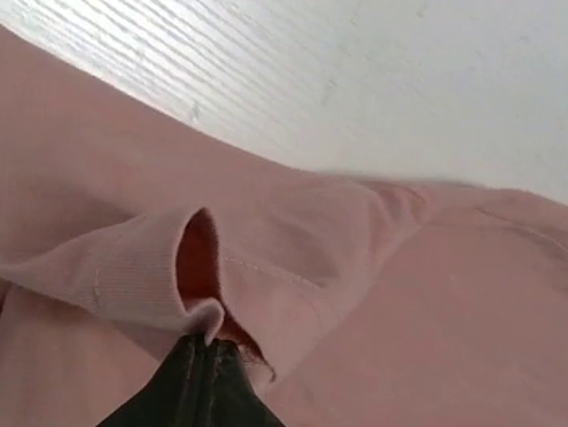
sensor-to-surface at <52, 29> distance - 0.233 m
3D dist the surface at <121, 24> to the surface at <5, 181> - 0.075 m
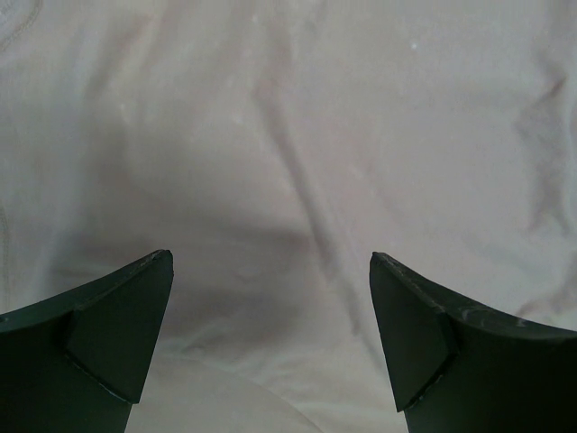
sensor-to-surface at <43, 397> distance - 0.072 m
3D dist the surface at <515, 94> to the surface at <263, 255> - 0.180 m
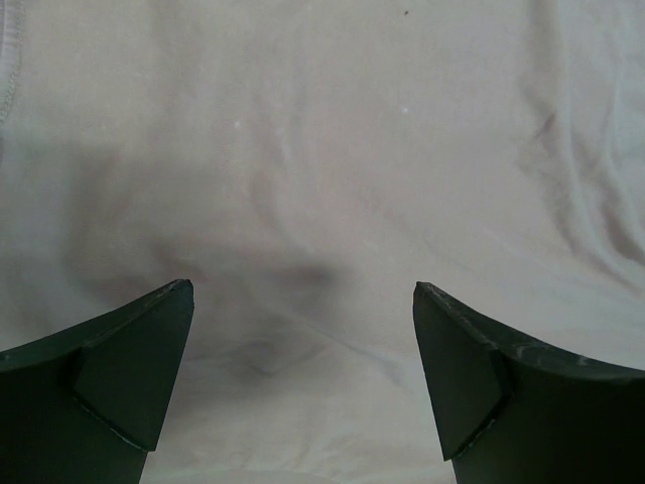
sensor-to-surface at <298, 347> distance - 0.211 m
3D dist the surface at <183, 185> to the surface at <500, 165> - 0.181 m
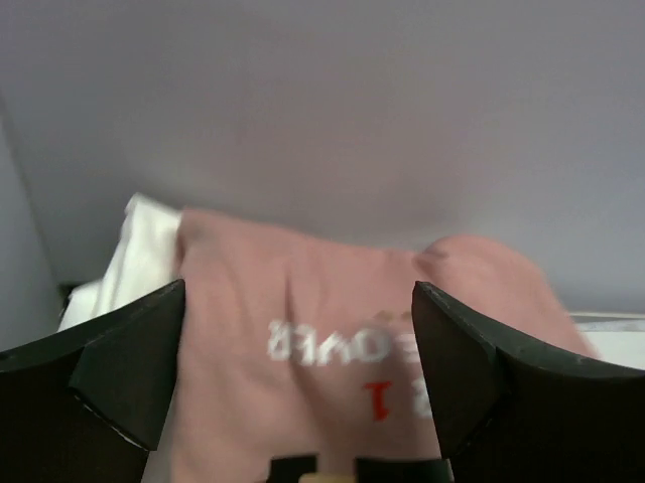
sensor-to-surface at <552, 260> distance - 0.340 m
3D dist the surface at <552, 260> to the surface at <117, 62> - 0.350 m
